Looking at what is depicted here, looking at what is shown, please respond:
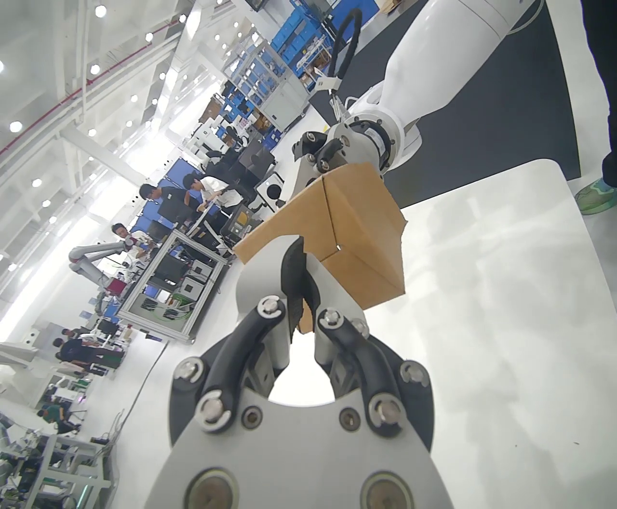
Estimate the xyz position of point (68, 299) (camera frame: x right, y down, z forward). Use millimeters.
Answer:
(-5712, 1037, 5317)

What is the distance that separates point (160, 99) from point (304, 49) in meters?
4.09

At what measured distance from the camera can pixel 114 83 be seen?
4.42m

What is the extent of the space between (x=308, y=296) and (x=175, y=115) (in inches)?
308.55

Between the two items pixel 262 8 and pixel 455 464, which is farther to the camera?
pixel 262 8

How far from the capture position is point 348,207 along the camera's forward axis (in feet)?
0.40

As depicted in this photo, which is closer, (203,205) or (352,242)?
(352,242)

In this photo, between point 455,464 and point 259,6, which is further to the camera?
point 259,6

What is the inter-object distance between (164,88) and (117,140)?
1892mm

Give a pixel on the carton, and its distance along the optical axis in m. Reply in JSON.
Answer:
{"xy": [356, 227], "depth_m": 0.124}

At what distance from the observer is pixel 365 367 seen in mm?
69

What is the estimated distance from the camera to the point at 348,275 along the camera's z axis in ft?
0.45

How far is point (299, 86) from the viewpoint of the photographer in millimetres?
4881

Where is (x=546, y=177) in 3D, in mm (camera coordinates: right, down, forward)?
(381, -123, 326)

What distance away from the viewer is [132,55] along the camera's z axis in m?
4.58

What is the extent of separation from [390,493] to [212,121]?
5.26 m

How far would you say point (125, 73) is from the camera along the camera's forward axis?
455.0 cm

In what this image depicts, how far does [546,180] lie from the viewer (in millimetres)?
324
